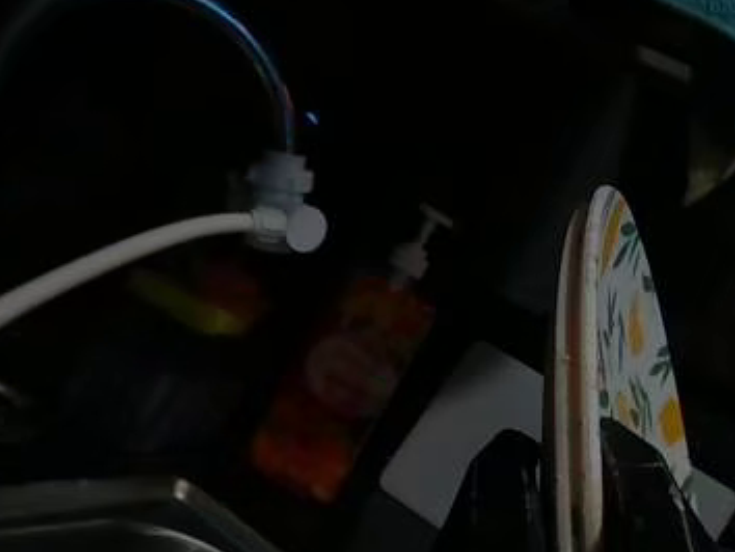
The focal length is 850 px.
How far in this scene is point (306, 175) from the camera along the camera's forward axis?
507 mm

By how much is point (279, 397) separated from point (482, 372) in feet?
0.743

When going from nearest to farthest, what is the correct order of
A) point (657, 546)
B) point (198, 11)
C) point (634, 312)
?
point (657, 546)
point (634, 312)
point (198, 11)

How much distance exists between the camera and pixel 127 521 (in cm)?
58.0

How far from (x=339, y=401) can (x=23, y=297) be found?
36.4cm

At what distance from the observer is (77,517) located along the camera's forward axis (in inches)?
21.66

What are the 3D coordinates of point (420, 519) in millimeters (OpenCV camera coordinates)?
(51, 234, 794)

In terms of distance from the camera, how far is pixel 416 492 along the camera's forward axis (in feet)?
2.624

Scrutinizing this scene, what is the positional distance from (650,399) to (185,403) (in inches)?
19.96

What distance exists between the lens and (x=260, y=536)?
2.085 feet

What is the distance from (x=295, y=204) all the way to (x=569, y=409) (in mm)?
424

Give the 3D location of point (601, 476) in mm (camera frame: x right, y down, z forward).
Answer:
(24, 20, 82)

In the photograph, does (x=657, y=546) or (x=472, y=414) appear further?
(x=472, y=414)

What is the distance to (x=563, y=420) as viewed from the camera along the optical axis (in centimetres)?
8.7

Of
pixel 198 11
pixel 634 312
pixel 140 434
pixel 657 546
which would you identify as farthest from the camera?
pixel 140 434

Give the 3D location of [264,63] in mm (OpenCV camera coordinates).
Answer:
(-51, -108, 447)

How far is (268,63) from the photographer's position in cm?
44.8

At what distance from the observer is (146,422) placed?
63.3cm

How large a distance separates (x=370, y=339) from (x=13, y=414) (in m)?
0.268

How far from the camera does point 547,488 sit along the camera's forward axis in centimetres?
8.3

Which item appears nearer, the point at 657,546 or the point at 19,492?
the point at 657,546

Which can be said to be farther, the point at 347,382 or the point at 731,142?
the point at 347,382
